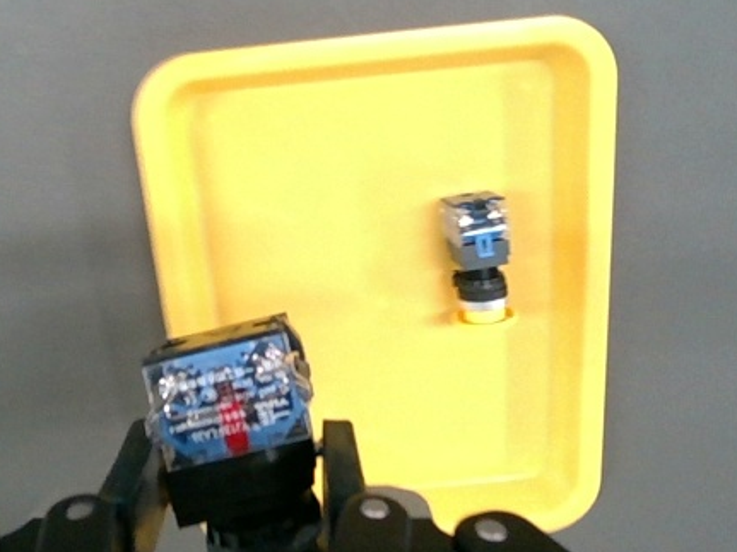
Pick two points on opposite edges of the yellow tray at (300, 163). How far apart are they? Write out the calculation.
True size ≈ 26.8 cm
Edges: (157, 266), (608, 274)
Size in the image = sqrt((608 - 157)^2 + (274 - 266)^2) = 451 px
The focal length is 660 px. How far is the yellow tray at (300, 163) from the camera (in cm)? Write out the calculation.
Depth = focal length * true size / size in the image = 660 * 26.8 / 451 = 39.2 cm
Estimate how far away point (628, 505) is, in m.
0.470
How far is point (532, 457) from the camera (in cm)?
45.7
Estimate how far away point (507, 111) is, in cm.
39.1
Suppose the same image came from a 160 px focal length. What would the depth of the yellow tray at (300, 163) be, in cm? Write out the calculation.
Depth = focal length * true size / size in the image = 160 * 26.8 / 451 = 9.5 cm
